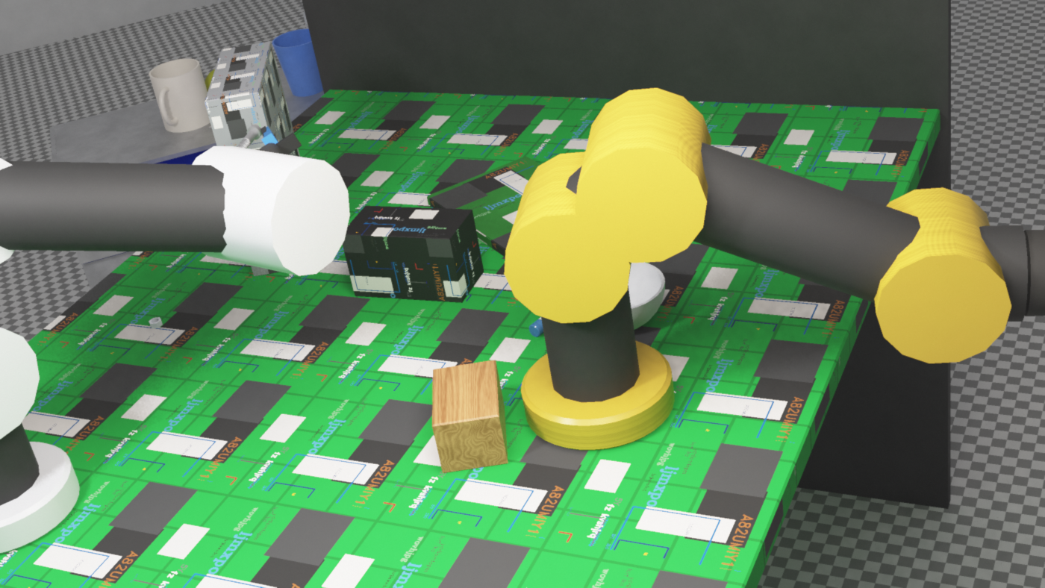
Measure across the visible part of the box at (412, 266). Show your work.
Real size ≈ 10.1 cm
Opposite edges: (411, 299), (414, 207)
Apparent size = √((414 - 411)² + (299 - 207)²) = 92 px
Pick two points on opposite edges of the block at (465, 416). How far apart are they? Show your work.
Real size ≈ 6.5 cm
Opposite edges: (432, 422), (504, 411)
Apparent size = √((504 - 432)² + (422 - 411)²) = 73 px
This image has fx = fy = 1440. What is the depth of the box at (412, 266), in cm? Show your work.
Distance from the camera = focal length × real size / apparent size = 1440 × 10.1 / 92 = 158.1 cm
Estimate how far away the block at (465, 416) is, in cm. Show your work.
Distance from the camera = focal length × real size / apparent size = 1440 × 6.5 / 73 = 128.2 cm
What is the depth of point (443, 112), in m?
2.030
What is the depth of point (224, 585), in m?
1.227
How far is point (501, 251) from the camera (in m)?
1.645
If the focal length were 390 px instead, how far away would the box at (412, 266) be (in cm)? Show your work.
Distance from the camera = focal length × real size / apparent size = 390 × 10.1 / 92 = 42.8 cm
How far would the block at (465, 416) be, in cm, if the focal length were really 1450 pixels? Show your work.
Distance from the camera = focal length × real size / apparent size = 1450 × 6.5 / 73 = 129.1 cm
